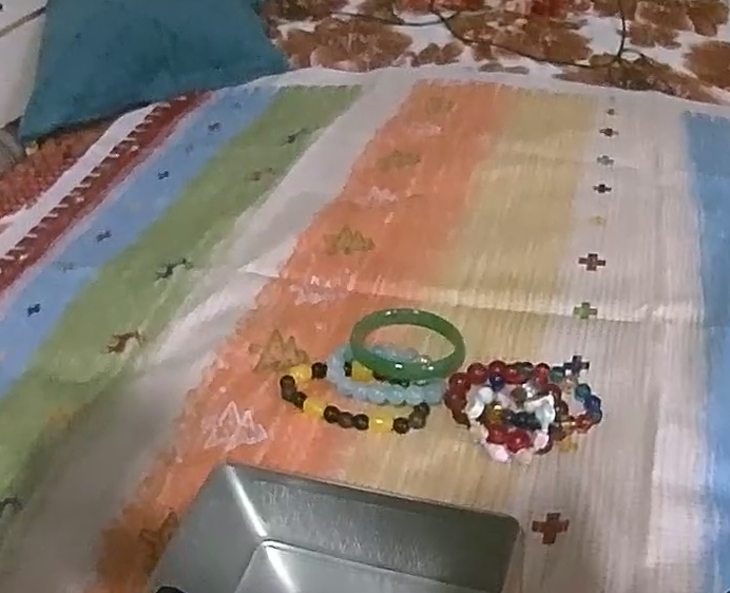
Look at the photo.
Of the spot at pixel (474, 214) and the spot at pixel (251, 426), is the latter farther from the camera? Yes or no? no
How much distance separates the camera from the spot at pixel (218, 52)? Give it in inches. 34.1 inches
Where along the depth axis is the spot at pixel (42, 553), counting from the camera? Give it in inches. 12.6 inches
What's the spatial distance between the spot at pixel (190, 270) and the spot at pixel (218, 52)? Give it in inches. 18.8 inches
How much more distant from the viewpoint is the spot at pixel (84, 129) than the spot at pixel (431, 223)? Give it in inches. 12.4 inches
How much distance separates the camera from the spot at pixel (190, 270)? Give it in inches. 20.7 inches
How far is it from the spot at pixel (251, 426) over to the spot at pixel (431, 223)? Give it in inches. 9.3 inches
